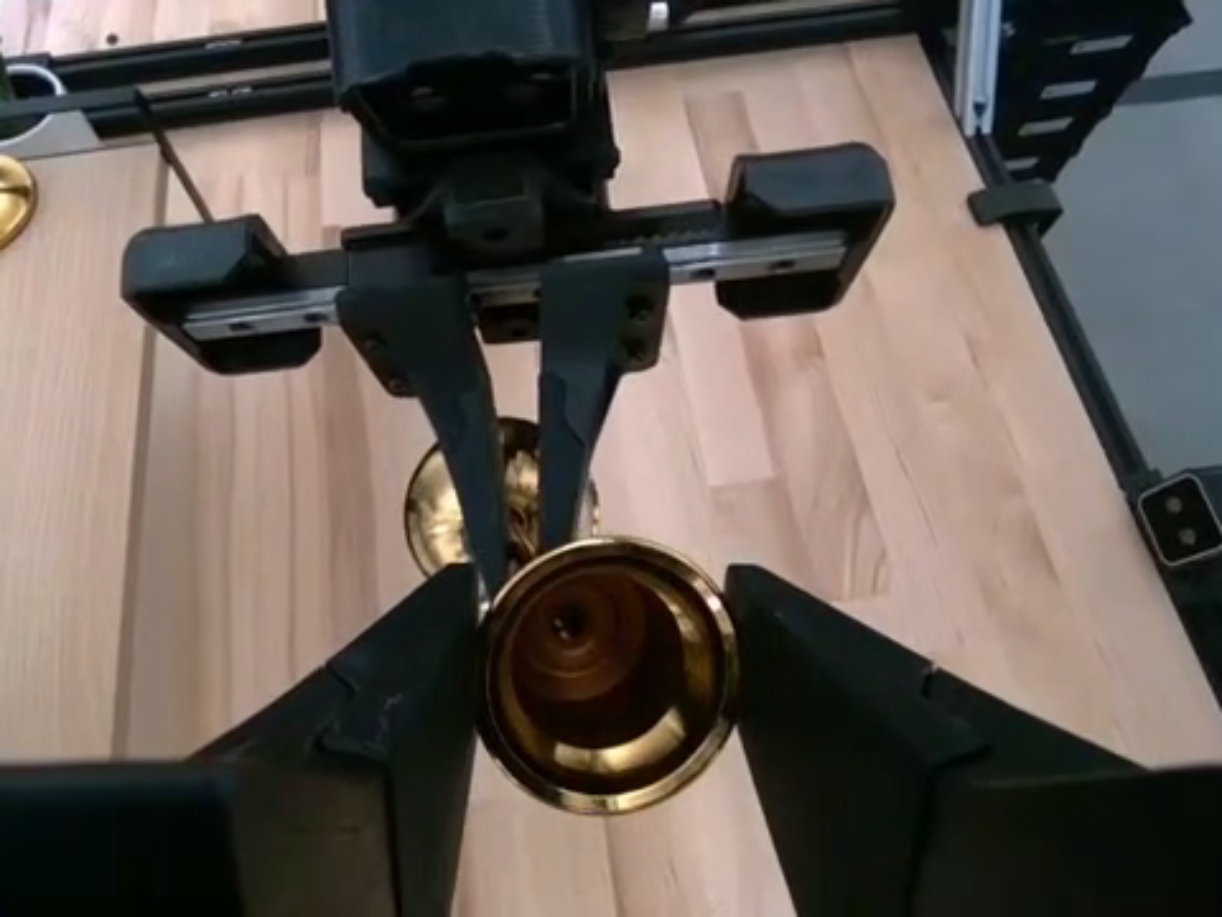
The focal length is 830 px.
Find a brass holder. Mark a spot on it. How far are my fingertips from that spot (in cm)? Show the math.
Where the fingertips would meet: at (607, 611), depth ≈ 11.0 cm
Brass holder: at (586, 668), depth ≈ 10.9 cm
Forward = object depth - fingertip depth = 10.9 - 11.0 = -0.1 cm
Right of the fingertips ≈ -0.3 cm
Down from the fingertips ≈ 0.8 cm
Straight-line distance = sqrt(forward^2 + right^2 + down^2) = sqrt((-0.1)^2 + (-0.3)^2 + 0.8^2) = 0.9 cm
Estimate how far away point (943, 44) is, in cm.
64.3
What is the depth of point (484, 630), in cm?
9.6
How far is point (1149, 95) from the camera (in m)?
1.62
